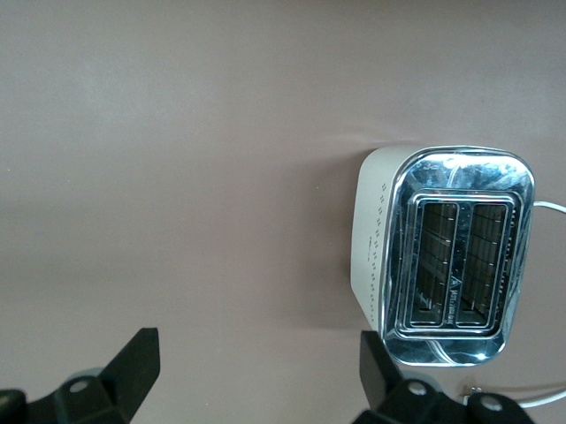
Which way is the toaster from the fingertips, left or right, and how far? Answer: For the toaster: 185 mm right.
Robot, how far forward along the tool axis is the toaster from your fingertips? Answer: It's 216 mm.
To aim straight at the toaster, how far up or down in the gripper frame should the gripper travel? Answer: That's 17 mm up, gripper frame.
